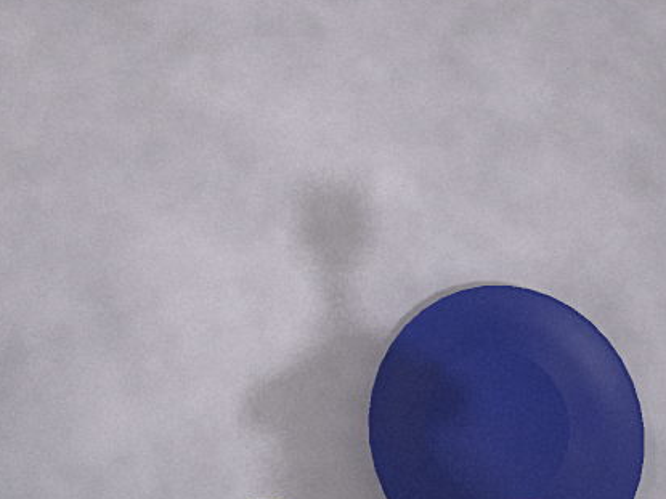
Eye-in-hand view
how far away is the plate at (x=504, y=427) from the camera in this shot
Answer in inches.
About 10.3 in.
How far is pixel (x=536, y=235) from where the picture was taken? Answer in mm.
About 301 mm.
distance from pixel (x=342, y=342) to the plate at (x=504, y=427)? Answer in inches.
About 3.8 in.
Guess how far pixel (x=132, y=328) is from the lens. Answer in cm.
About 27.5 cm.
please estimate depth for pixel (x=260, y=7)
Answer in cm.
About 34.1 cm.
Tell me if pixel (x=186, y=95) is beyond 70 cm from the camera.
No.
